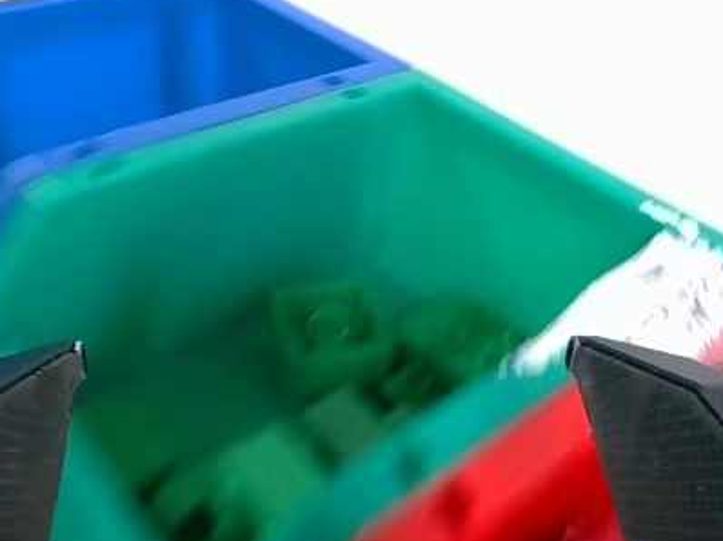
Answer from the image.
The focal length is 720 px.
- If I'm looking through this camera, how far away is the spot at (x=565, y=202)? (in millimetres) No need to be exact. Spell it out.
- Two hundred seventeen millimetres
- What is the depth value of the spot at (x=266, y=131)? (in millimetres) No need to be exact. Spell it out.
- Two hundred two millimetres
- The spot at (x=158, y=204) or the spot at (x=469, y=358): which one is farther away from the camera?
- The spot at (x=469, y=358)
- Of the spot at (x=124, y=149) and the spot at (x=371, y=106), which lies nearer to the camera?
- The spot at (x=124, y=149)
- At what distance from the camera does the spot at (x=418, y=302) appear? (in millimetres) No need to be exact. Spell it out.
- Two hundred fifty-two millimetres
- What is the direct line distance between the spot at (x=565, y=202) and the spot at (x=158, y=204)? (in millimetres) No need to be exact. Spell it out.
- One hundred seventeen millimetres
